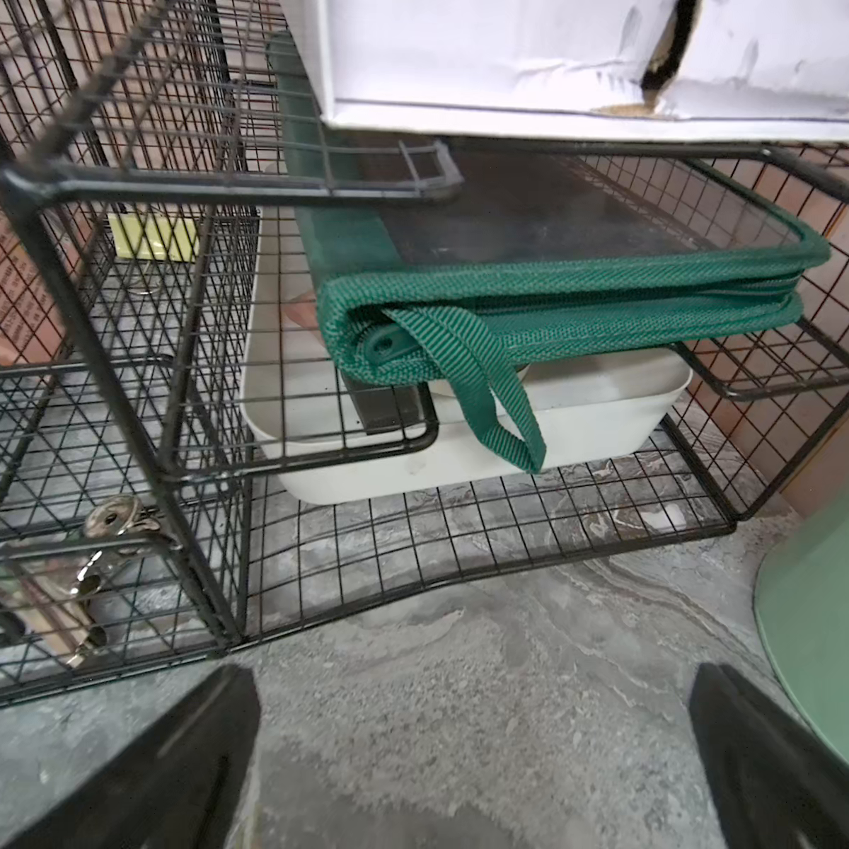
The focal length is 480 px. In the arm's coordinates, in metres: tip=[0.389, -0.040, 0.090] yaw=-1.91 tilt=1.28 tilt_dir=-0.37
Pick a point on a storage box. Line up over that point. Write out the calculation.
Storage box: pixel (530, 68)
Where the gripper would land: (465, 792)
Error right in the picture ≈ 0.002 m
Error up in the picture ≈ 0.085 m
Picture right, in the arm's axes = (cos(yaw), sin(yaw)) = (cos(-1.91), sin(-1.91)) = (-0.333, -0.943)
Picture up, in the arm's axes = (-sin(yaw), cos(yaw)) = (0.943, -0.333)
Move = error right × picture right + error up × picture up = 0.002 × (-0.333, -0.943) + 0.085 × (0.943, -0.333) = (0.079, -0.030) m
New position = tip + move = (0.389, -0.040) + (0.079, -0.030) = (0.468, -0.070) m
Length of the move = √(0.079² + (-0.030)²) = 0.085 m
Lined up already (within 0.02 m)? 0.085 ≥ 0.02, so no
